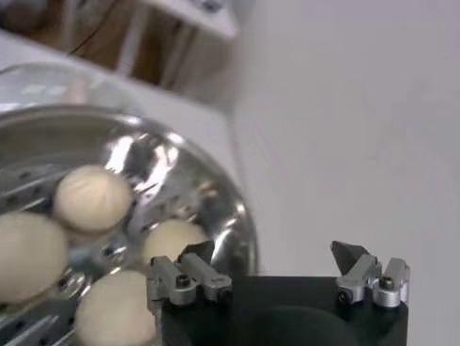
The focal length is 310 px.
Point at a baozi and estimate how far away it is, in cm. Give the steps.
Position in the image: (93, 198)
Endpoints: (78, 230), (106, 169)
Span in pixels = sqrt((106 - 78)^2 + (230 - 169)^2) = 67 px
Actual span: about 7.2 cm
Depth = focal length * actual span / span in pixels = 310 * 7.2 / 67 = 33.3 cm
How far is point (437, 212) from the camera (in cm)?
37.0
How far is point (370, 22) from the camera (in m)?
0.529
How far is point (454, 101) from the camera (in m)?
0.382
